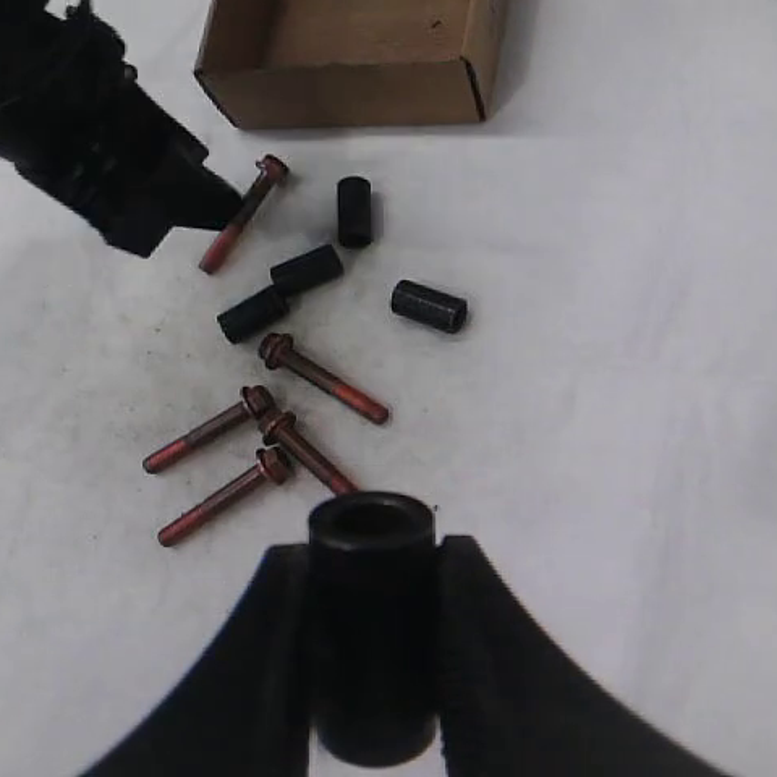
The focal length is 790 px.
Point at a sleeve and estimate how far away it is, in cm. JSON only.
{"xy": [373, 649], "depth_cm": 10.2}
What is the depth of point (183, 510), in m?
0.389
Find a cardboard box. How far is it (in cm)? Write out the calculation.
Position in the image: (342, 91)
Edges: (196, 65), (497, 65)
Apparent size = 497 - 196 = 301 px
Real size ≈ 15.8 cm
Depth = focal length · real size / apparent size = 790 · 15.8 / 301 = 41.5 cm
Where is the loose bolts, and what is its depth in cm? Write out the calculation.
Position in the image: (326, 377)
Edges: (264, 340), (377, 425)
Apparent size = √((377 - 264)² + (425 - 340)²) = 141 px
Real size ≈ 7.2 cm
Depth = focal length · real size / apparent size = 790 · 7.2 / 141 = 40.3 cm
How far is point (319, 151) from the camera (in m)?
0.436
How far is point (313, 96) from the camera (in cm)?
41.7
